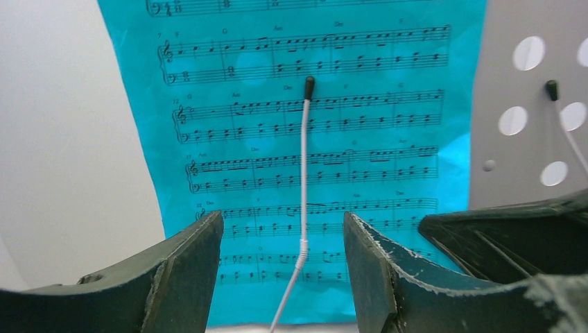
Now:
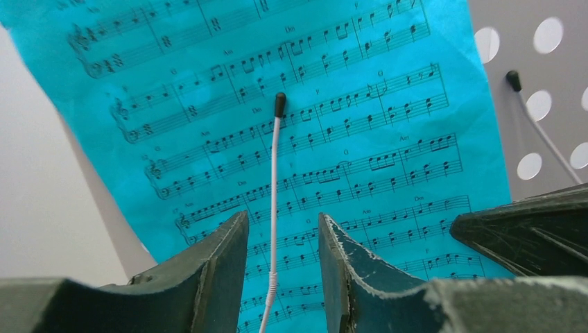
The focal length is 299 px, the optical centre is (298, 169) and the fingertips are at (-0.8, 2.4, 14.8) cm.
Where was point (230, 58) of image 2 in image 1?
[278, 34]
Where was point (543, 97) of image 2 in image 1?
[578, 109]
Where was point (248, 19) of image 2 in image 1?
[305, 3]
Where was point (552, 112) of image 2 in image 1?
[586, 124]
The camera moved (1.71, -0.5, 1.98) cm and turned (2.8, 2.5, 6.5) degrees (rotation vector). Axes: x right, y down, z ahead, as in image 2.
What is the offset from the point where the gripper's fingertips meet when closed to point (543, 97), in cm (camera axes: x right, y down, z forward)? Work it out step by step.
In image 1: (578, 109)
Lens distortion: small
With the camera's turn undone = (578, 109) rotated by (-2.8, -2.5, -6.5) degrees = (544, 97)
Disparity in x = 544 - 543 = 1 px, too small to triangulate
Estimated depth ≈ 18.5 cm
Right of the camera ≈ 15.4 cm
Down from the camera ≈ -4.5 cm
From the fingertips = (right, down, depth) - fingertips = (15.4, -4.5, 18.5) - (-0.8, 2.4, 14.8) = (16.2, -6.9, 3.7) cm
Between the fingers? no
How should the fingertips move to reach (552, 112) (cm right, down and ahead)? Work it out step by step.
In image 1: (586, 124)
Lens distortion: small
With the camera's turn undone = (586, 124) rotated by (-2.8, -2.5, -6.5) degrees = (554, 110)
Disparity in x = 554 - 552 = 2 px, too small to triangulate
Estimated depth ≈ 18.9 cm
Right of the camera ≈ 16.3 cm
Down from the camera ≈ -3.7 cm
From the fingertips = (right, down, depth) - fingertips = (16.3, -3.7, 18.9) - (-0.8, 2.4, 14.8) = (17.1, -6.1, 4.1) cm
Between the fingers? no
